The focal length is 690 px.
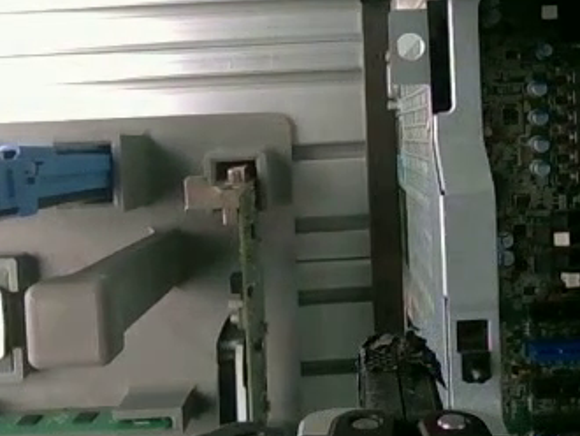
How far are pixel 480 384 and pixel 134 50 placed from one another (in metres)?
0.261

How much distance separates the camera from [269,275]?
0.383m

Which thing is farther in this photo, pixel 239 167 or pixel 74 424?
pixel 74 424

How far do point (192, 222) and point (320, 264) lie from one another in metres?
0.073

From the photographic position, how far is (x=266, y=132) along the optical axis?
1.228 feet

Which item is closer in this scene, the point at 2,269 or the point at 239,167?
the point at 239,167

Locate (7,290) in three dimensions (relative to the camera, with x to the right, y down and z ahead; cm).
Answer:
(-14.6, 3.7, 38.1)

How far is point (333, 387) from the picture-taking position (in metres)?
0.391

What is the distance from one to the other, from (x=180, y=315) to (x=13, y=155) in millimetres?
159

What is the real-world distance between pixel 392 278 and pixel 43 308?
0.183 m

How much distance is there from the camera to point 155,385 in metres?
0.393

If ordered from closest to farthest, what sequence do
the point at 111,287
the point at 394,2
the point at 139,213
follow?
the point at 111,287 → the point at 394,2 → the point at 139,213

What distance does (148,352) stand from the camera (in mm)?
392

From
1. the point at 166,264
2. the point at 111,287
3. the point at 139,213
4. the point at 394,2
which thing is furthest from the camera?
the point at 139,213

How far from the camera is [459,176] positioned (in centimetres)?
21.0

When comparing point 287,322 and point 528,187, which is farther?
point 287,322

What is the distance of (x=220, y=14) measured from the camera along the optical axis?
37.3 cm

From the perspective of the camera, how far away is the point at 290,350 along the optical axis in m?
0.389

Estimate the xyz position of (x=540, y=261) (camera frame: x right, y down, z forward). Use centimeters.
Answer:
(13.1, 2.3, 35.2)

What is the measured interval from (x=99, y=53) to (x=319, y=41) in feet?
0.391

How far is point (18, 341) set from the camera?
38.7 centimetres

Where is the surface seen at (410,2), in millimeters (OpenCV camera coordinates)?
(52, -92, 287)

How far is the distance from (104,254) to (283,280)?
0.319 ft
